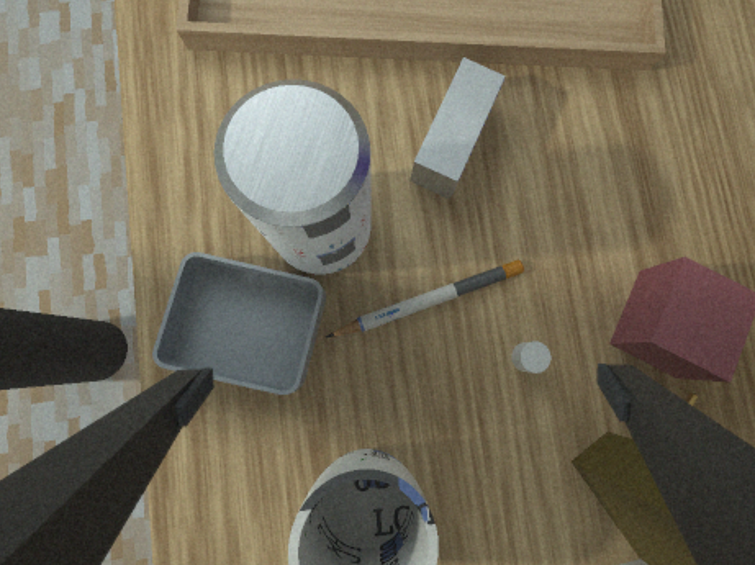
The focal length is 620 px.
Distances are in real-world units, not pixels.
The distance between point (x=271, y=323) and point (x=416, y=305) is 0.077 m.
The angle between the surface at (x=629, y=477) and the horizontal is 90°.
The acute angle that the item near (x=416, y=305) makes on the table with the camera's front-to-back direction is 66°.
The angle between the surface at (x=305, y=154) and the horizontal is 0°.
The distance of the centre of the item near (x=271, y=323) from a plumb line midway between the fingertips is 0.073 m.
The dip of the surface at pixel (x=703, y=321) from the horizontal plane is 0°.
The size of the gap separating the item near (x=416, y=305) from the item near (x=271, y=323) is 0.005 m.
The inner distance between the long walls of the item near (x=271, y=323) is 0.053 m.
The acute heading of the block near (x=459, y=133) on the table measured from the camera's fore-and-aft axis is 20°.
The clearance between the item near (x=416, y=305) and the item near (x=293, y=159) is 0.027 m.
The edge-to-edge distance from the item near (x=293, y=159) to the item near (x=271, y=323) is 0.004 m.
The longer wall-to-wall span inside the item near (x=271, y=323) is 0.067 m.
